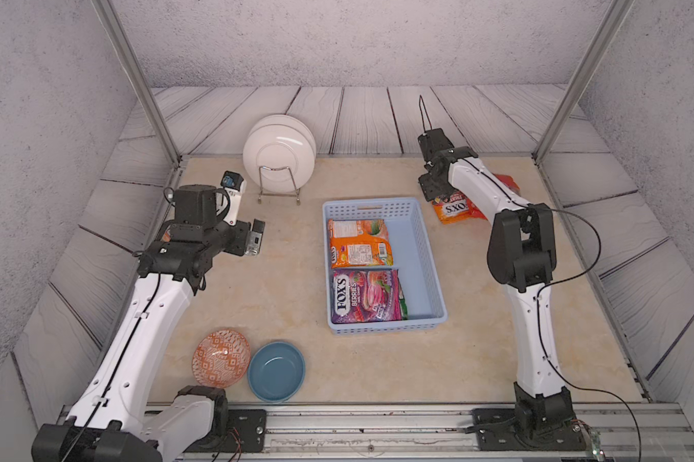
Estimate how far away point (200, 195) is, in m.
0.580
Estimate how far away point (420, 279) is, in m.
0.956
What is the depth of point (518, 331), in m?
0.658
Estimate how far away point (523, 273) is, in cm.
62.4
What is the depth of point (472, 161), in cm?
75.9
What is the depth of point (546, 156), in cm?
124.2
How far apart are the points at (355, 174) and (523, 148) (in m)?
0.565
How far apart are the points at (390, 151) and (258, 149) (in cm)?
44.9
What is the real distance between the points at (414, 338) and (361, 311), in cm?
13.9
